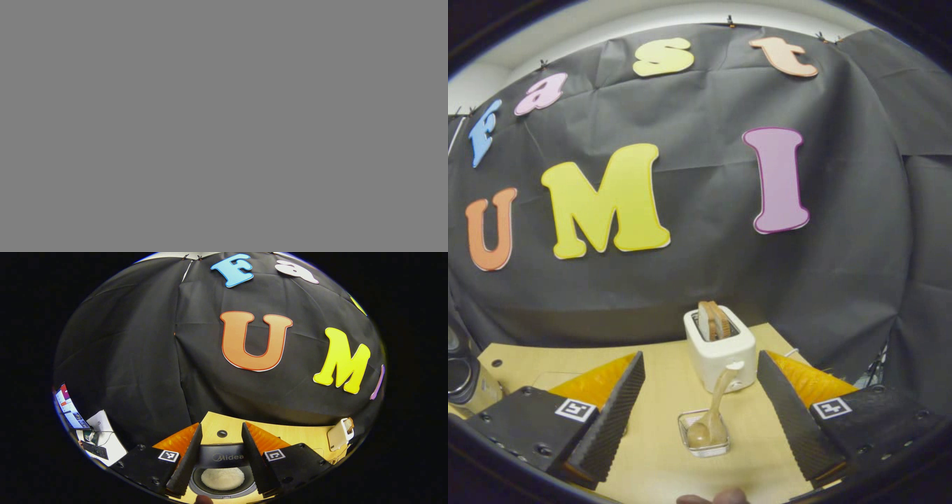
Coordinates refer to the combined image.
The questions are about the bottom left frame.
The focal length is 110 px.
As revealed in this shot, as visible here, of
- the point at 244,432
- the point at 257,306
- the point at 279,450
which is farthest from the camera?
the point at 257,306

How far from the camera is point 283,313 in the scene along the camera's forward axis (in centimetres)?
33.0

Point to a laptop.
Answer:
(68, 411)

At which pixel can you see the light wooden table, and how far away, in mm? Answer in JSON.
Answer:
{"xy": [297, 434], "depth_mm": 442}

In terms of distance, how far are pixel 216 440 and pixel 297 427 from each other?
482 millimetres

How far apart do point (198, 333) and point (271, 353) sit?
385mm

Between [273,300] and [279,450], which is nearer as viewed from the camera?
[279,450]

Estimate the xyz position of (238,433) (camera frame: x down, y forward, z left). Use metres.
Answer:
(0.307, 0.492, -0.077)

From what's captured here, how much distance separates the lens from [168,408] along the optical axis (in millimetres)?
679

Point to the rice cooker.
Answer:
[224, 457]

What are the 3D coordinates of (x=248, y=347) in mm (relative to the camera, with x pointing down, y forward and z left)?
(-155, 451, -108)

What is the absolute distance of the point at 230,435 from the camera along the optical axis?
473 millimetres

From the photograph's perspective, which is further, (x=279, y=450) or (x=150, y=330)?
(x=150, y=330)

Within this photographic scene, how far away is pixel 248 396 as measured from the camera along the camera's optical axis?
1.654ft

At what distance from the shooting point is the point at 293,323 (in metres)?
0.32

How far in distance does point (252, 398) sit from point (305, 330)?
420 millimetres

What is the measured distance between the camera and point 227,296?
1.341ft

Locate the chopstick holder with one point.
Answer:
(339, 434)

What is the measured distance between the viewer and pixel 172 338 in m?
0.57

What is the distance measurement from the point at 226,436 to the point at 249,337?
527mm

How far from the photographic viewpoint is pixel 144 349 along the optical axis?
470mm
